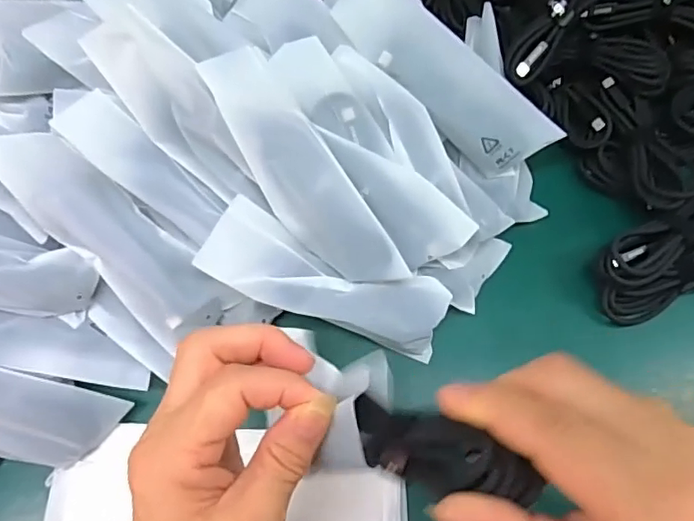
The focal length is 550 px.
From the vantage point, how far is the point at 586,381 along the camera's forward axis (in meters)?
0.178

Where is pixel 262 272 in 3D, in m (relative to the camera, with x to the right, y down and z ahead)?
(-0.047, 0.006, 0.317)

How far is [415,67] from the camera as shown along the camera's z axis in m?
0.341

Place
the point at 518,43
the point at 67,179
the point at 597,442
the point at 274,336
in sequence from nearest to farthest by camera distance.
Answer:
1. the point at 597,442
2. the point at 274,336
3. the point at 67,179
4. the point at 518,43

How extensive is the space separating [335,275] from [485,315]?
104mm

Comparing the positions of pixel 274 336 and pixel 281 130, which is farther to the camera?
pixel 281 130

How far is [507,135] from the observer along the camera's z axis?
349mm

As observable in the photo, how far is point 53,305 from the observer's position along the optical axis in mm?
329

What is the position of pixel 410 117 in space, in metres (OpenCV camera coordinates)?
(0.039, -0.088, 0.336)

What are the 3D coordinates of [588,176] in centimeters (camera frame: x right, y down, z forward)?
(17.4, -6.0, 38.7)

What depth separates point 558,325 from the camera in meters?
0.367

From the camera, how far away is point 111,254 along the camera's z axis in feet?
1.045

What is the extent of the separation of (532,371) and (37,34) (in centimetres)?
30.6

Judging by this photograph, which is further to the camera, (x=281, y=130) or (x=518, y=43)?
(x=518, y=43)

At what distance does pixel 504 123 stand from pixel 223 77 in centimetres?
17.4

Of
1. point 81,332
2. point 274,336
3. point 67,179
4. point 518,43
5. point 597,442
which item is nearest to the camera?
point 597,442

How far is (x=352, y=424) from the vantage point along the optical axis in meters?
0.215

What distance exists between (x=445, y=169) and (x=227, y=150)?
13.1 cm

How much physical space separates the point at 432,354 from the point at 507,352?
0.163ft

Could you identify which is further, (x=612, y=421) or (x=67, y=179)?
(x=67, y=179)

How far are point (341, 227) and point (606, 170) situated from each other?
0.202 meters

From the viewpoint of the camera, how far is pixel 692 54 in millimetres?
368

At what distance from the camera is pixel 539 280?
0.372 meters
